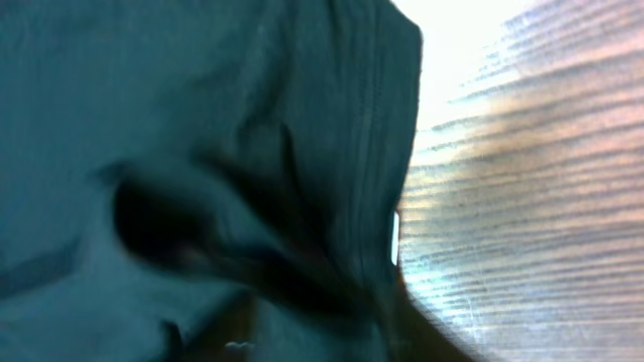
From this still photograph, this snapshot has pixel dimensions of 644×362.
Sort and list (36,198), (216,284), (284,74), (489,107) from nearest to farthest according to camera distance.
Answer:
(489,107)
(284,74)
(216,284)
(36,198)

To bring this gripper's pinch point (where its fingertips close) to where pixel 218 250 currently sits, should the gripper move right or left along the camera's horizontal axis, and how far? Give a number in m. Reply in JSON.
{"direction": "left", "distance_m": 0.059}

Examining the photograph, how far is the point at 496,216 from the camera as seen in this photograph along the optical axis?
151mm

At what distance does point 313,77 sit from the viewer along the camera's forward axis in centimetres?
16.0

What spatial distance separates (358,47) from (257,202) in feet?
0.31

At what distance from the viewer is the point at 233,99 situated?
176 mm

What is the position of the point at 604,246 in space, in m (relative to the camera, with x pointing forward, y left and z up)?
(0.138, -0.122, -0.029)

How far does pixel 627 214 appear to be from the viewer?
133mm

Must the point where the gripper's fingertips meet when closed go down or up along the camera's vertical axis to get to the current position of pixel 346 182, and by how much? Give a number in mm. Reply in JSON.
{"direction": "up", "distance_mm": 33}

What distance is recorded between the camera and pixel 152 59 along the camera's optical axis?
199 millimetres

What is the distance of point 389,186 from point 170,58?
0.15 m

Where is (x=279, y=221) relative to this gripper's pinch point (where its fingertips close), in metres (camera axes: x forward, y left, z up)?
(0.080, 0.021, 0.012)

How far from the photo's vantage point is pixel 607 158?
0.13 meters

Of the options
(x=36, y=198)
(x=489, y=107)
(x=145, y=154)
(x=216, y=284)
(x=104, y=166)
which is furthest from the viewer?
(x=36, y=198)

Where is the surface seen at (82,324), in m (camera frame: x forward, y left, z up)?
(0.280, 0.206, -0.126)

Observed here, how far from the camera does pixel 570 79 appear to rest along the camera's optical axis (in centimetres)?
13.0

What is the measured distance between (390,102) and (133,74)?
0.17m

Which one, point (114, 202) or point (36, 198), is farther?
point (36, 198)

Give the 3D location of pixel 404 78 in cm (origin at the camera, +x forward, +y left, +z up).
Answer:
(14.9, -3.9, 4.6)

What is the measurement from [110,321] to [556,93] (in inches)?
13.28

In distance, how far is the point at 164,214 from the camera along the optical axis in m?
0.21

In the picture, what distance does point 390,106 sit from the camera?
0.15 metres

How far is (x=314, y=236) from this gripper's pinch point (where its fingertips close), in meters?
0.08

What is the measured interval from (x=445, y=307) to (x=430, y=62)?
0.401ft

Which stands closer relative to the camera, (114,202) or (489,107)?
(489,107)

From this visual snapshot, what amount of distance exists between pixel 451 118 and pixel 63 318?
0.35 meters

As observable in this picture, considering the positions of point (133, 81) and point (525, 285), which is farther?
point (133, 81)
